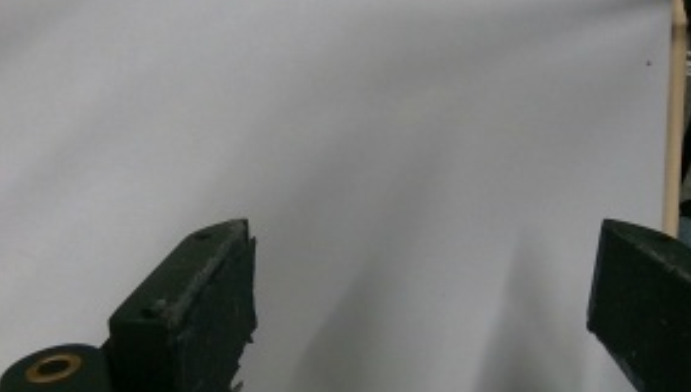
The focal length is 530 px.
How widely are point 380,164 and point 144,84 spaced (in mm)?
90

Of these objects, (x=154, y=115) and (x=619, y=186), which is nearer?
(x=619, y=186)

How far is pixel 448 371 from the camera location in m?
0.122

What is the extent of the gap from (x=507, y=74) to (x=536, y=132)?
29mm

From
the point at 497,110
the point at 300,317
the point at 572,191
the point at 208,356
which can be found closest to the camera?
the point at 208,356

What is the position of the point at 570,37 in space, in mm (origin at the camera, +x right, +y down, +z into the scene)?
(85, -60, 198)

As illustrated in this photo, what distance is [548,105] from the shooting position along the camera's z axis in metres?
0.176

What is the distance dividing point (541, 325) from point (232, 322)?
81 millimetres

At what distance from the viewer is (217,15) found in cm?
21.4

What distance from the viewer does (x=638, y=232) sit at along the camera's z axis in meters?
0.091

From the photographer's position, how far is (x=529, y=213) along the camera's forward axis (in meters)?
0.149

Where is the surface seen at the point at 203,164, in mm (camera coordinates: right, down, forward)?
(-44, -10, 167)

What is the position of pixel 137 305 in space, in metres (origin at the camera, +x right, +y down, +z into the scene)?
(-0.027, 0.014, 0.070)

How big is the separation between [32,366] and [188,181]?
10.1cm

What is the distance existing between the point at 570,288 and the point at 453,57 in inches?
3.83

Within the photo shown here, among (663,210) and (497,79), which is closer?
(663,210)

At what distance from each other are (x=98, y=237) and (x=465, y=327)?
104 mm

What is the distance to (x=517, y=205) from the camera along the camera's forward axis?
0.151m

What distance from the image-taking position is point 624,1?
0.694 ft

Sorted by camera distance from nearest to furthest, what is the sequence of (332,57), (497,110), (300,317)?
(300,317) → (497,110) → (332,57)

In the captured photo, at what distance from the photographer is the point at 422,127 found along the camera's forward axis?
0.172 metres

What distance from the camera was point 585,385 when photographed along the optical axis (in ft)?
0.389
